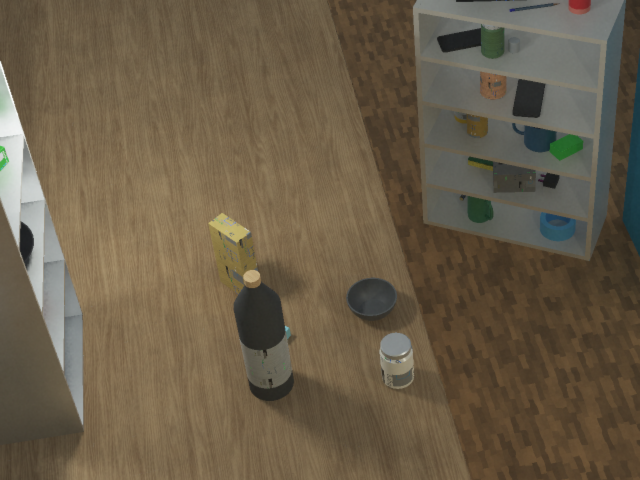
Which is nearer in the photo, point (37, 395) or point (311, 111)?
point (37, 395)

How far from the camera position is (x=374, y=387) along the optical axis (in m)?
2.62

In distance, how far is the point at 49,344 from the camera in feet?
7.93

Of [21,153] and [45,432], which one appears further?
[45,432]

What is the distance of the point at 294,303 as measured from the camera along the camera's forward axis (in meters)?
2.79

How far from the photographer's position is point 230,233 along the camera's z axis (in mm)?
2697

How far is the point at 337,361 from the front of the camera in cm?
267.3

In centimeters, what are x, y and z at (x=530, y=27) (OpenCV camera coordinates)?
(54.2, -54.7, 348.6)

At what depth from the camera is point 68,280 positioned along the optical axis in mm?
2735

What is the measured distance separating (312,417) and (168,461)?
0.931 feet

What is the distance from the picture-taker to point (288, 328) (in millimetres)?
2711

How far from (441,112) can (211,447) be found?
174.6 cm

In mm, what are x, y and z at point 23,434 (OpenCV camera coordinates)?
(-567, 372, 2590)

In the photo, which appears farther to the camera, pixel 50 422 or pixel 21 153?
pixel 50 422

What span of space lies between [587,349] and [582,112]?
659 millimetres

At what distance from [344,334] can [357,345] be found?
0.04 m

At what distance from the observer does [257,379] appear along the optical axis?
8.458 ft
